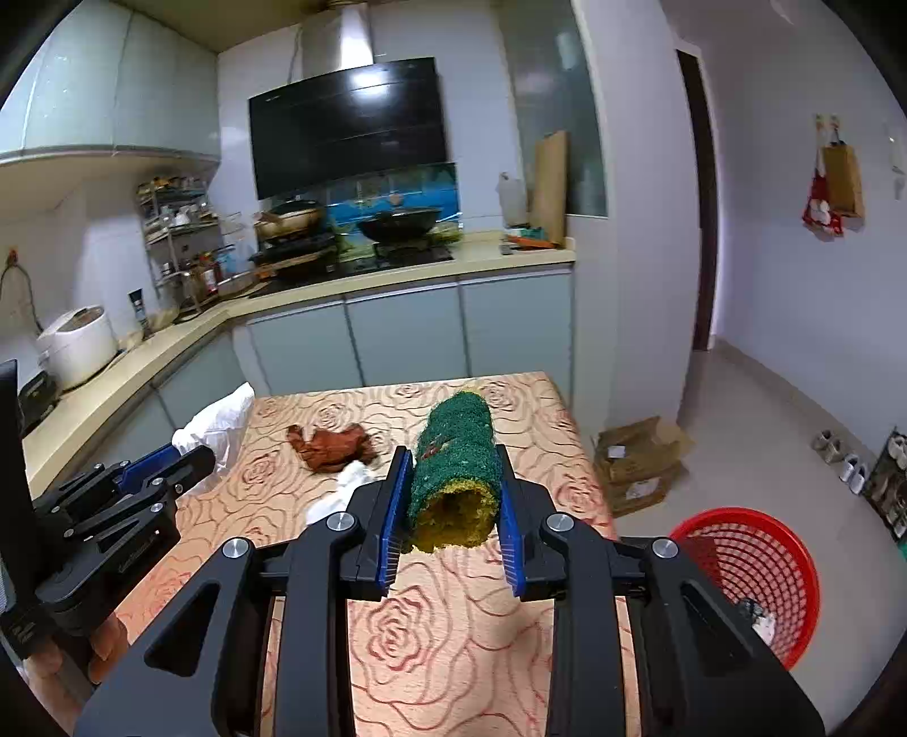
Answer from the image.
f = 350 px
Would the rolled green scouring sponge need a longer hook than the crumpled brown wrapper to pull it in to the camera?

no

If the crumpled brown wrapper and the rolled green scouring sponge swapped places, would the crumpled brown wrapper end up farther from the camera than it is now?

no

